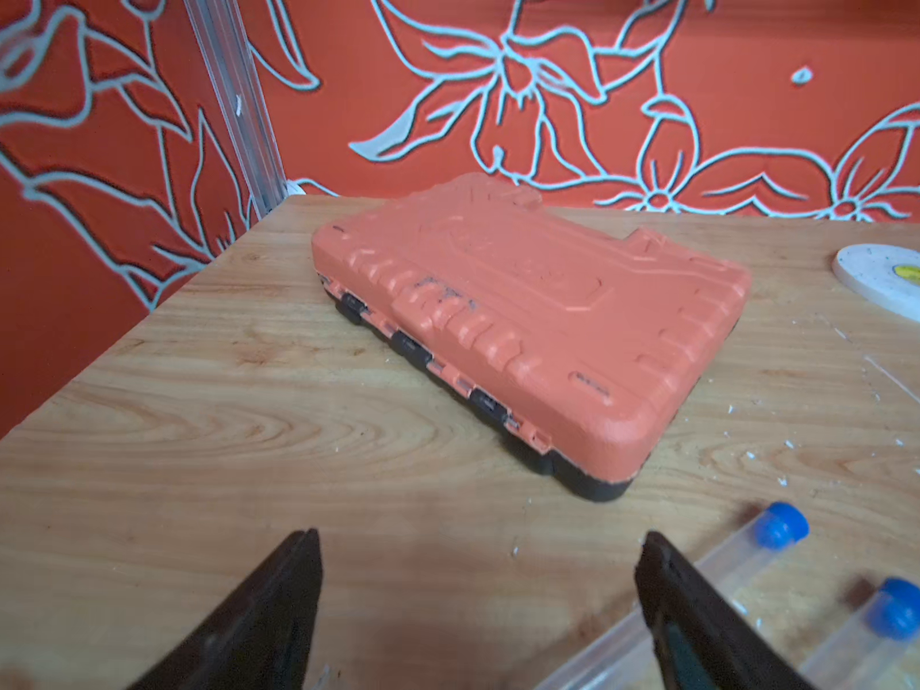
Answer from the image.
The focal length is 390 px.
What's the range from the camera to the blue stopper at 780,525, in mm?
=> approximately 170 millimetres
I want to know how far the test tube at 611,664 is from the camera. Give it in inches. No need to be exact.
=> approximately 6 inches
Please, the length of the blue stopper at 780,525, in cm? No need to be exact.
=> approximately 2 centimetres
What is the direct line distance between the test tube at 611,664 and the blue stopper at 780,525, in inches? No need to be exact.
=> approximately 4 inches
